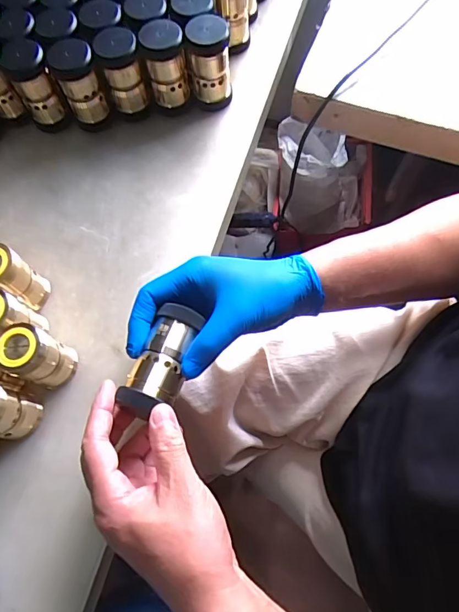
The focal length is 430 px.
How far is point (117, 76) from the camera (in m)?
0.442
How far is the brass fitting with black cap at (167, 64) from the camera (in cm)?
45.5
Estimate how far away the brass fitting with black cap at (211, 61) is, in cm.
45.5
